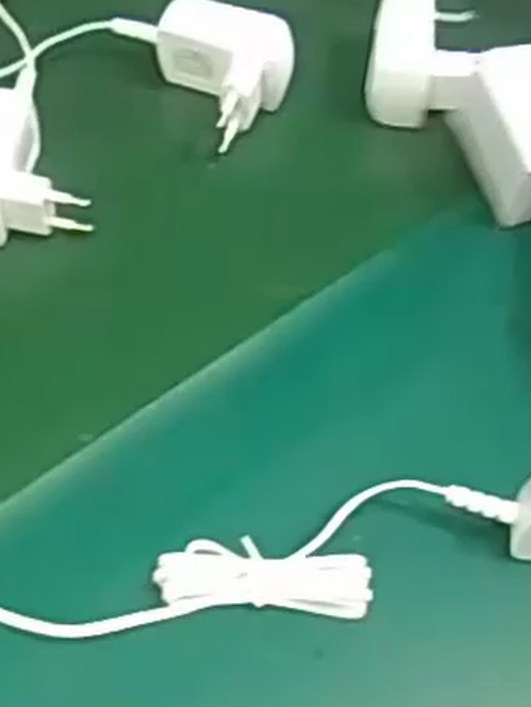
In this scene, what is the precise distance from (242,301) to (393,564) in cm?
14.5

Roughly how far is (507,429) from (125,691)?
178 mm

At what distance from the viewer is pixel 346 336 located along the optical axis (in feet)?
1.447

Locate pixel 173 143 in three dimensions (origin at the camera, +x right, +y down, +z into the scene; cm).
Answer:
(-4.2, -9.6, 49.6)

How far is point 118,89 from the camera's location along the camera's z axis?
502mm

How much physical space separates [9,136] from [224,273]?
0.110 meters

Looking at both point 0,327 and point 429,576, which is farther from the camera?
point 0,327

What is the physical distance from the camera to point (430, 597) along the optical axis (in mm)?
393

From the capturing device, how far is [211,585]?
381mm

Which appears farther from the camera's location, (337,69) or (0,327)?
(337,69)

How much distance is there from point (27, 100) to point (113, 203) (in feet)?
0.189

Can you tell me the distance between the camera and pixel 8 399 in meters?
0.466

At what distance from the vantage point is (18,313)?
47.3 centimetres

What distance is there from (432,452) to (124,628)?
14.1 centimetres

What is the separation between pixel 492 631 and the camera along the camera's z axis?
0.389m

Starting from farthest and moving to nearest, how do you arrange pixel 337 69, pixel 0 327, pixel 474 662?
pixel 337 69 → pixel 0 327 → pixel 474 662

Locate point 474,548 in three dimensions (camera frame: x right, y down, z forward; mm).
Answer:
(78, 72, 400)

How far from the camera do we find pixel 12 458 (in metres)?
0.463

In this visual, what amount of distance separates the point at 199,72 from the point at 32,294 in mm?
131

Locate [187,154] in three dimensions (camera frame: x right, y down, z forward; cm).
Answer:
(-3.6, -9.1, 49.5)

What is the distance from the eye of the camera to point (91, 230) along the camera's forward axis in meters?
0.477

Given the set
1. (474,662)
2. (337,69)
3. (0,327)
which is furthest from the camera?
(337,69)
